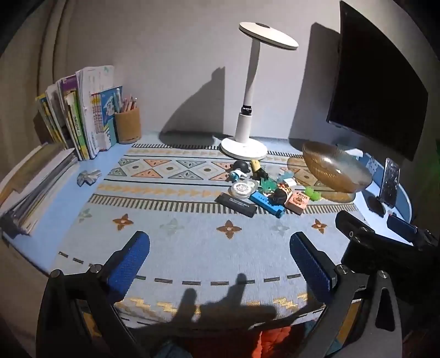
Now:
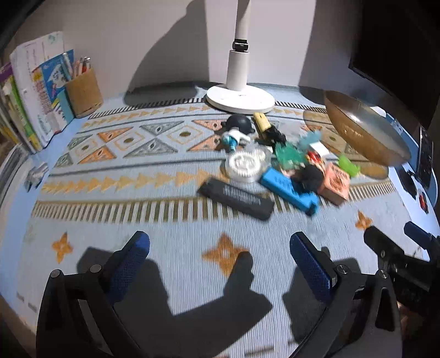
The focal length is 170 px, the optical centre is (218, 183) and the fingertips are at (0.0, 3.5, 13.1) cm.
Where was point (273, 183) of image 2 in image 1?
[257, 199]
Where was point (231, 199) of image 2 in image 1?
[233, 204]
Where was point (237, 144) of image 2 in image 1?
[238, 178]
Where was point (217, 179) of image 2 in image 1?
[226, 194]
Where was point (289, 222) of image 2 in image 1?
[265, 219]
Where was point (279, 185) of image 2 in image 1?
[260, 200]
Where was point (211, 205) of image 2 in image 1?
[222, 207]
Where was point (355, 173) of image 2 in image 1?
[318, 198]
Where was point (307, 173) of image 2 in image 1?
[276, 193]
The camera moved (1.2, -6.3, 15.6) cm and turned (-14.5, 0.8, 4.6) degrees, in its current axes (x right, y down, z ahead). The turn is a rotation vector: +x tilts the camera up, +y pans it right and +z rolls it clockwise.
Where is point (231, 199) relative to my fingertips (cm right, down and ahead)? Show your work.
In image 1: (233, 204)
Lens distortion: small
Corrected for the turn = (233, 204) rotated by (14.5, -0.8, -4.6) degrees = (231, 160)
Parallax in y = 160 - 199 = -39 px
Pixels from centre = 160 - 183 = -23 px
Depth = (focal length × move down - pixels from centre × move ahead) / parallax = (170 × (-6.3) - (-23) × 15.6) / (-39) = (-1071 - (-358.8)) / (-39) = -712.2 / (-39) = 18.3 cm
Right of the camera = (x - centre x) × depth / focal length = (231 - 218) × 18.3 / 170 = 1.4 cm
Down from the camera = (y - centre y) × depth / focal length = (199 - 183) × 18.3 / 170 = 1.7 cm
From the fingertips = (right, down, depth) - fingertips = (1.4, 1.7, 18.3) - (0.0, 3.5, 13.1) = (1.4, -1.8, 5.2) cm
Between the fingers? no
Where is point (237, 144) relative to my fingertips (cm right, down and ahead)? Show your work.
In image 1: (238, 178)
Lens distortion: small
Corrected for the turn = (238, 178) rotated by (14.5, -0.8, -4.6) degrees = (234, 132)
Parallax in y = 132 - 144 = -12 px
Pixels from centre = 132 - 183 = -51 px
Depth = (focal length × move down - pixels from centre × move ahead) / parallax = (170 × (-6.3) - (-51) × 15.6) / (-12) = (-1071 - (-795.6)) / (-12) = -275.4 / (-12) = 22.9 cm
Right of the camera ≈ 2.6 cm
Down from the camera ≈ -5.4 cm
From the fingertips = (right, down, depth) - fingertips = (2.6, -5.4, 22.9) - (0.0, 3.5, 13.1) = (2.6, -8.9, 9.8) cm
Between the fingers? no
